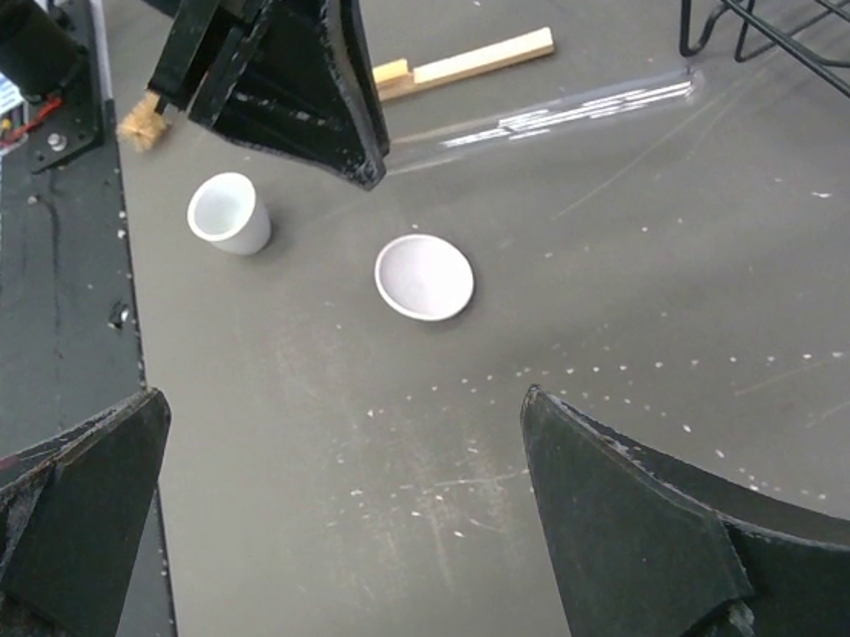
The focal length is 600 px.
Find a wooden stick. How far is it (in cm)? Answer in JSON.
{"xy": [395, 77], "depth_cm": 37.7}
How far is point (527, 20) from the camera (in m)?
0.377
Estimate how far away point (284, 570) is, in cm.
30.3
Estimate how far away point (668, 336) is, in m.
0.280
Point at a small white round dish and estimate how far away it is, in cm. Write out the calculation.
Position in the image: (425, 280)
Edges: (375, 278), (473, 278)
Size in the image = 473 - 375 = 98 px
Physical size: about 5.3 cm
Distance = focal length * physical size / size in the image = 600 * 5.3 / 98 = 32.4 cm
